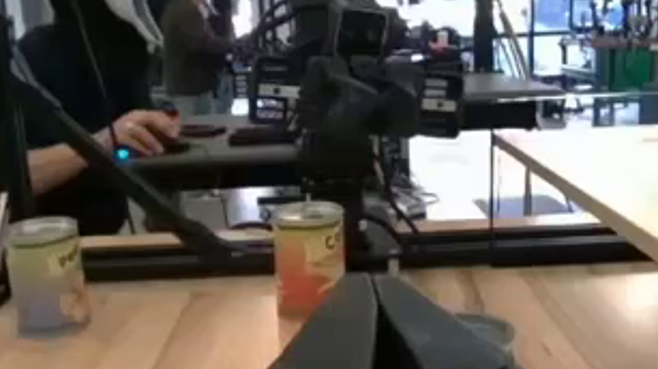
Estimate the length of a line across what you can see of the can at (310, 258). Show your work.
True size: about 6.0 cm
Edge pixels: (275, 261), (343, 257)
Size in the image = sqrt((343 - 275)^2 + (261 - 257)^2) = 68 px
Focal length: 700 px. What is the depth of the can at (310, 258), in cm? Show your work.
Distance from the camera = focal length * true size / size in the image = 700 * 6.0 / 68 = 61.8 cm
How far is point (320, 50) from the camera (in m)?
0.62
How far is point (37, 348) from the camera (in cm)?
61.7
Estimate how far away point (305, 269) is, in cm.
60.3
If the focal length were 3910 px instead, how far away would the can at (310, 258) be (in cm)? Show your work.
Distance from the camera = focal length * true size / size in the image = 3910 * 6.0 / 68 = 345.0 cm
